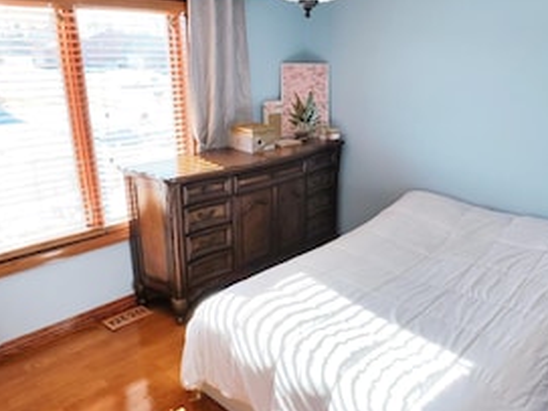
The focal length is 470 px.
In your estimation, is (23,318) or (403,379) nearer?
(403,379)

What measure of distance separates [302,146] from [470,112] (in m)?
1.18

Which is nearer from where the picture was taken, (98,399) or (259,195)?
(98,399)

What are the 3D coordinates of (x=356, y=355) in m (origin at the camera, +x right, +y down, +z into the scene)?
(0.30, 0.52, 1.61)

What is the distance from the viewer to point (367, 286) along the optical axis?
82.3 inches

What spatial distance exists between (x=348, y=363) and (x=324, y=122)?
2.41m

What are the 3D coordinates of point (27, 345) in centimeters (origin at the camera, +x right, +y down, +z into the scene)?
(-135, 78, 274)

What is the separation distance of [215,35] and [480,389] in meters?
2.60

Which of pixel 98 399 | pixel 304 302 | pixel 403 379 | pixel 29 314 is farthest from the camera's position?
pixel 29 314

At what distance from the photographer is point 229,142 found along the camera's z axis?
3.41m

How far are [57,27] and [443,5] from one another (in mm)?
2216

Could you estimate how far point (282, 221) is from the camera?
332 centimetres

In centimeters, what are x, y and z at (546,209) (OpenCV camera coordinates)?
(163, 3, 262)

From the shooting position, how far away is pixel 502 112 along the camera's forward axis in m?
2.68

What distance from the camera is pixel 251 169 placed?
2986 mm

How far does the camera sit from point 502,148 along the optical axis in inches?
108

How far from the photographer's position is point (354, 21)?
333 cm

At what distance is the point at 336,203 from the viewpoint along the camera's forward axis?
3777 mm

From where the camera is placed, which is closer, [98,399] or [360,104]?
[98,399]

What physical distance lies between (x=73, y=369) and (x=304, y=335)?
1462mm

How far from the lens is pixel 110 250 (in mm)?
3027

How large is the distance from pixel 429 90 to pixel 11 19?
238cm

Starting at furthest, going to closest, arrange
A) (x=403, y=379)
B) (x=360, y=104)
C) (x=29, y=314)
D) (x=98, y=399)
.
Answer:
(x=360, y=104)
(x=29, y=314)
(x=98, y=399)
(x=403, y=379)
